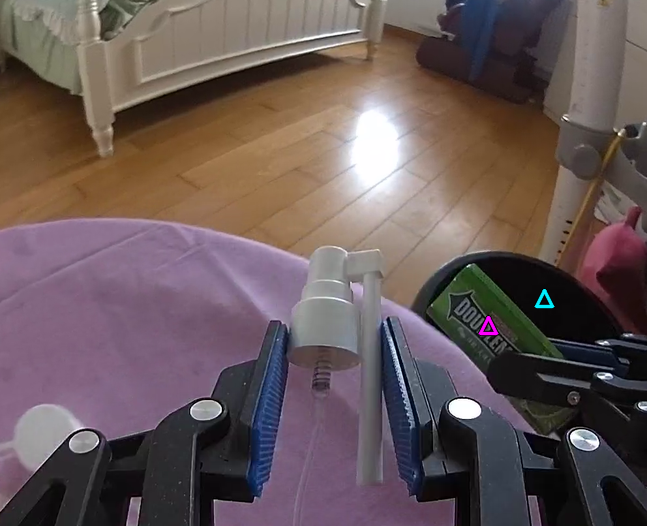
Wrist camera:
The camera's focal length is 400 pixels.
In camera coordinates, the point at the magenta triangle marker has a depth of 15.4 centimetres.
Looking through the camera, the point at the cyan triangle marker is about 43.2 centimetres away.
